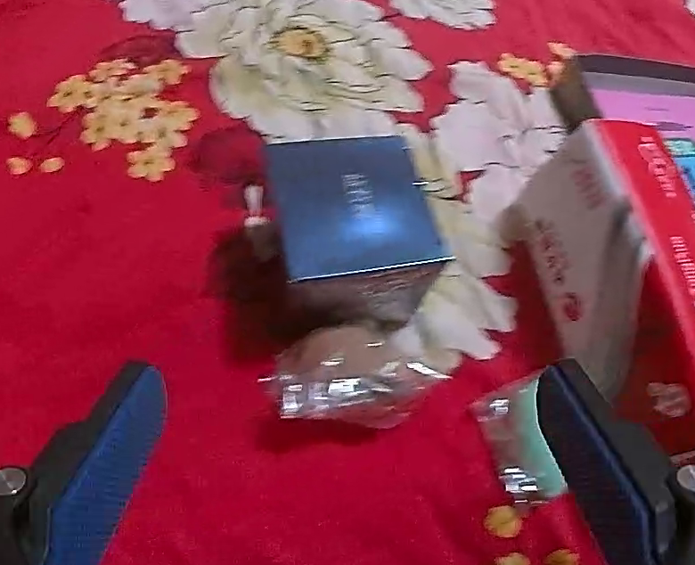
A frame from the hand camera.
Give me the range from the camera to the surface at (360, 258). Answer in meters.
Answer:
approximately 0.23 meters
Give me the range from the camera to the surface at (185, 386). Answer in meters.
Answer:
approximately 0.26 meters
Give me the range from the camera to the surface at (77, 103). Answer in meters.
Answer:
approximately 0.30 meters
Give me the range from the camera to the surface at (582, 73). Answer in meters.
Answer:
approximately 0.36 meters
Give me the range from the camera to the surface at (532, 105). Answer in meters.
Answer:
approximately 0.37 meters
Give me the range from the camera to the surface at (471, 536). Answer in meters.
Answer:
approximately 0.25 meters
